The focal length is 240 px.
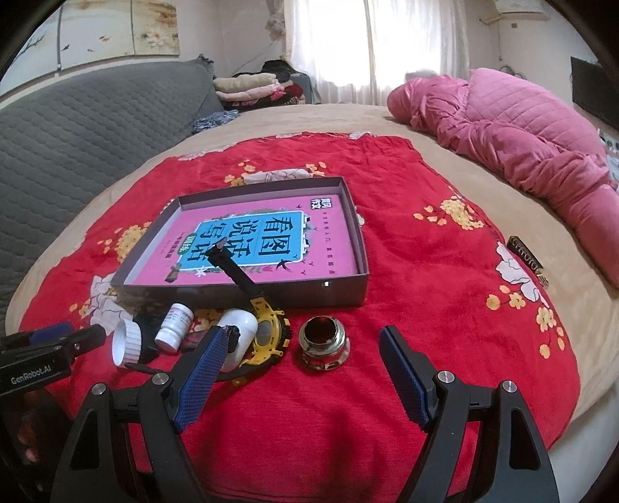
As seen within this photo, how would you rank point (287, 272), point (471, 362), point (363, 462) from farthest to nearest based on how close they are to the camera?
point (287, 272)
point (471, 362)
point (363, 462)

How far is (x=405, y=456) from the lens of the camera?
0.382 ft

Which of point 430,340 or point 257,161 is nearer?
point 430,340

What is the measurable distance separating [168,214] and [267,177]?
201 millimetres

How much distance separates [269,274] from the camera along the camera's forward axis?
0.845 feet

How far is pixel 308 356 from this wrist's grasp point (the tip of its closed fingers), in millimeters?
60

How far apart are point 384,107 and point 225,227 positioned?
5.281ft

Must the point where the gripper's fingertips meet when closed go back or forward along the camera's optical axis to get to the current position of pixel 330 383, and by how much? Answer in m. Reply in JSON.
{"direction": "forward", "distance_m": 0.042}

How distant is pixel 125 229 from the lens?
36.8 centimetres

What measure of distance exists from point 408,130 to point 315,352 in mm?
977

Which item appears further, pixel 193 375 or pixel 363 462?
pixel 363 462

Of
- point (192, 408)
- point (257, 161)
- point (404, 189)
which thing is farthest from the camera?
point (257, 161)

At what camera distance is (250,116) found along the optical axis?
51.34 inches

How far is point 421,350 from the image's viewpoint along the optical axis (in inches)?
6.91

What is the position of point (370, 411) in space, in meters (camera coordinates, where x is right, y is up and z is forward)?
(0.048, -0.107, 0.146)

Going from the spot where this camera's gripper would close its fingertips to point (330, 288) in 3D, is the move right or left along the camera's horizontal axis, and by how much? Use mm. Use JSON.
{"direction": "right", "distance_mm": 22}

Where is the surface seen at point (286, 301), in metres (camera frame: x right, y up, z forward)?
(-0.017, -0.034, 0.224)

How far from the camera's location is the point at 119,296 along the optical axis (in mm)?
238

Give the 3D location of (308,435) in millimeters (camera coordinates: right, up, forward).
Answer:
(3, -120, 138)

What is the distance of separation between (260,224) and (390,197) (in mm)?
222

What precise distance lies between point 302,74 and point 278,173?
8.279 ft

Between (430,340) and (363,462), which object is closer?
(363,462)

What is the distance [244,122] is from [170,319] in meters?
1.26

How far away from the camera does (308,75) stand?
2.08 metres

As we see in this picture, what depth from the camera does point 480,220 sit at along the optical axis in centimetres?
30.3

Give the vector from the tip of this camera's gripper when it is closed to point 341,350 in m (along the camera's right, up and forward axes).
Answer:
(0.028, -0.030, 0.049)

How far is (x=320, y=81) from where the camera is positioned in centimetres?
213.0
